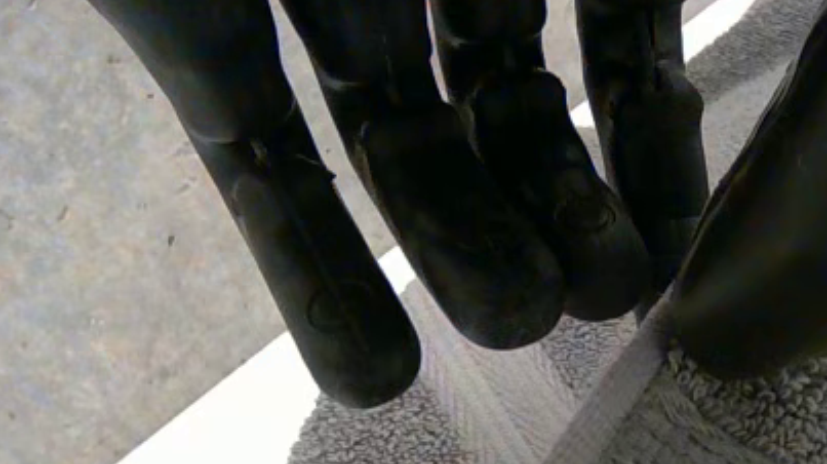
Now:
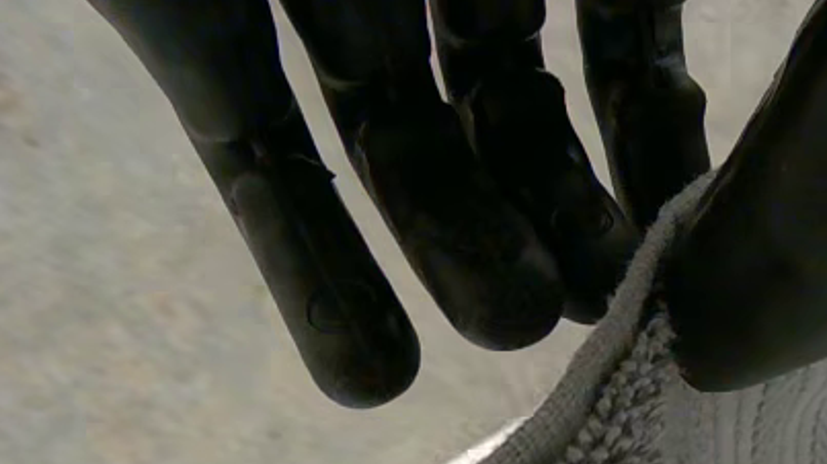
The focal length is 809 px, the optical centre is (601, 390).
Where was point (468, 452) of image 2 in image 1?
hidden
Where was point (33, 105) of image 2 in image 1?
out of view
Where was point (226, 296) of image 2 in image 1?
[71, 70]
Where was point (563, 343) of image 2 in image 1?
hidden
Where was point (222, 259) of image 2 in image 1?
[53, 21]
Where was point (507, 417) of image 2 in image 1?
hidden
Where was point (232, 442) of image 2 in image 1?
[122, 252]
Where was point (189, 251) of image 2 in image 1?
[6, 12]
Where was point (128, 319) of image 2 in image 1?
out of view
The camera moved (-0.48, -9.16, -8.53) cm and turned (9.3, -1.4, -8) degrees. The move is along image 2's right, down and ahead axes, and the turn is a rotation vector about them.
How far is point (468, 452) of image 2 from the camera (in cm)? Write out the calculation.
Same point in image 1: hidden, so can't triangulate
Depth ≈ 75.2 cm
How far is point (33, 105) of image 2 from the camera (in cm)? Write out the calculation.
Same point in image 1: out of view, so can't triangulate
Depth ≈ 57.7 cm
